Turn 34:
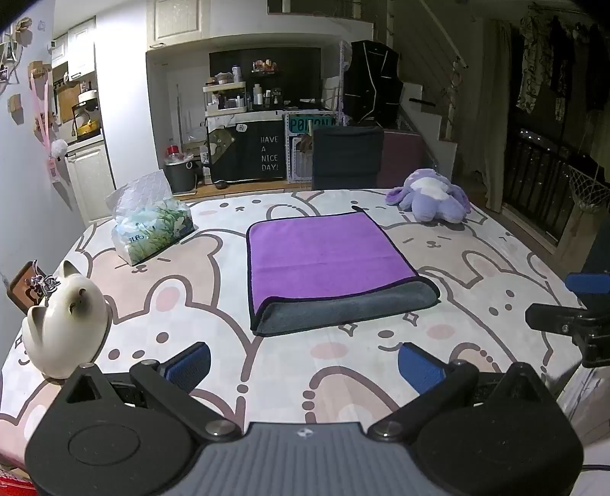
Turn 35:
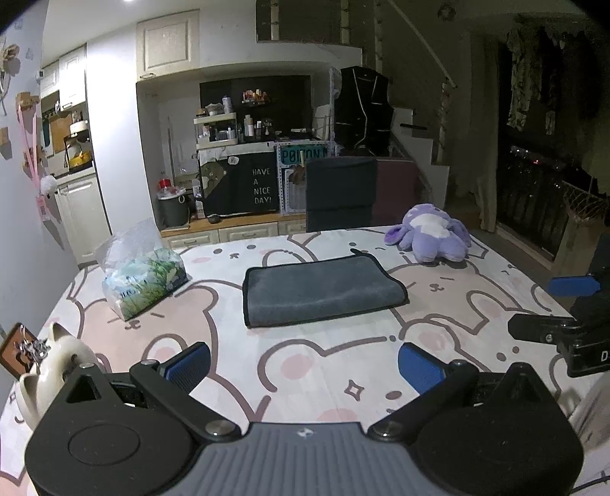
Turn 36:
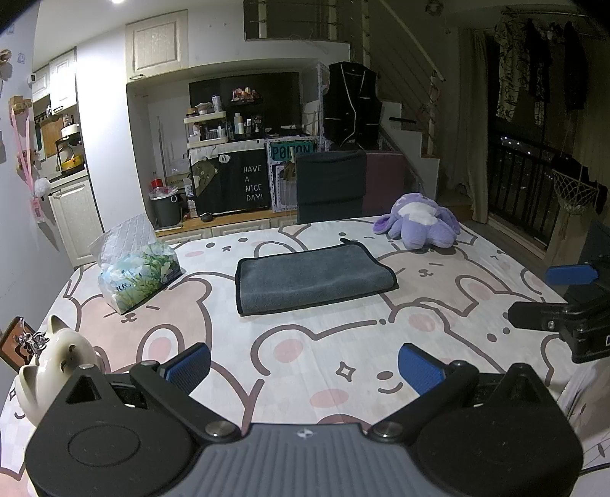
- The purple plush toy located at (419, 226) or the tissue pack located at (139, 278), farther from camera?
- the purple plush toy
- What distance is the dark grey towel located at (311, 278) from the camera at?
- approx. 56.2 centimetres
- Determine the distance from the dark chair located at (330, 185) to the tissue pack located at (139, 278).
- approx. 110.2 centimetres
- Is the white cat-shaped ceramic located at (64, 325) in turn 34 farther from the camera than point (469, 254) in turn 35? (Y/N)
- N
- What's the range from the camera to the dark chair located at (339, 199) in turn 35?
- approx. 139.4 centimetres
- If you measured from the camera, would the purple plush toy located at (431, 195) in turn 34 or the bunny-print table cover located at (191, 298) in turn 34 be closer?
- the bunny-print table cover
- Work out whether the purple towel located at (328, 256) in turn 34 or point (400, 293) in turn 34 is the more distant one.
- the purple towel located at (328, 256) in turn 34
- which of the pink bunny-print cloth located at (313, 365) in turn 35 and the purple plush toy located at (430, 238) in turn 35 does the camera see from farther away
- the purple plush toy
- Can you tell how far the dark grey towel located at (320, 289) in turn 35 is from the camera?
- approx. 55.1 centimetres
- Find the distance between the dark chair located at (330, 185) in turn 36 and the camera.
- approx. 138.4 centimetres
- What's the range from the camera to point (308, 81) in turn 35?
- approx. 206.9 centimetres
